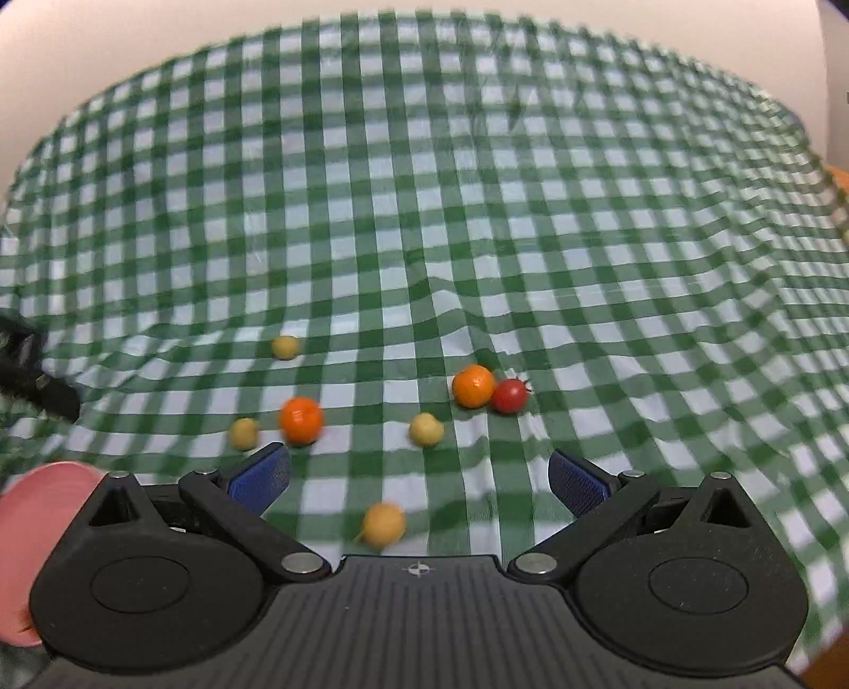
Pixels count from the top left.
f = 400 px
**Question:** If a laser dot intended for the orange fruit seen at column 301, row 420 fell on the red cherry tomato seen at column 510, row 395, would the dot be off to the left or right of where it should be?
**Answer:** right

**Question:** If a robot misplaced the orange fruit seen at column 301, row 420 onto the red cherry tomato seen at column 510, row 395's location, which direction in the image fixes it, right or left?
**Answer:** left

